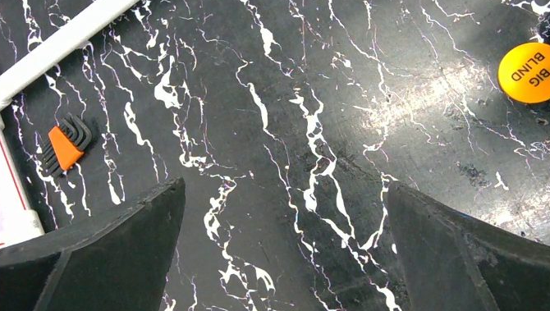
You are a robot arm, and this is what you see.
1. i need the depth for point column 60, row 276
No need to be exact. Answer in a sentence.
That's 7 centimetres.
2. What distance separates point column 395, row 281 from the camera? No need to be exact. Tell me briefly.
Close to 31 centimetres.
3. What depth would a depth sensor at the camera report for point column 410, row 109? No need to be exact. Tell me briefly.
Roughly 30 centimetres from the viewpoint.
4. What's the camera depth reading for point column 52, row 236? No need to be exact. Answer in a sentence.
The depth is 9 centimetres.
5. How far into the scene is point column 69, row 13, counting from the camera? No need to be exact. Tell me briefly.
Approximately 44 centimetres.
